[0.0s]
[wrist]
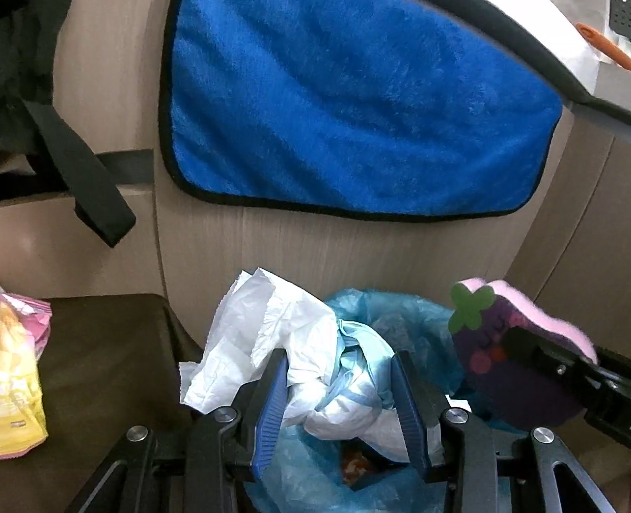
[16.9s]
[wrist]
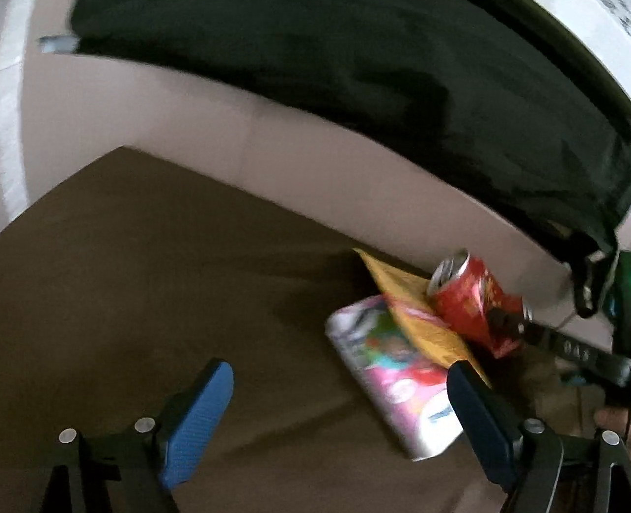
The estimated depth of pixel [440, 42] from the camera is 16.8 centimeters.
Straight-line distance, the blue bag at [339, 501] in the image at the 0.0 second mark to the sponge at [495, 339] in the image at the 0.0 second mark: 12.2 centimeters.
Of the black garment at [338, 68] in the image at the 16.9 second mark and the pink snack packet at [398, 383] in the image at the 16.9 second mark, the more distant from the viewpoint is the black garment.
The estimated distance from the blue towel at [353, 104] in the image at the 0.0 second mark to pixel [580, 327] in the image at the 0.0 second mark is 34.0 centimeters.
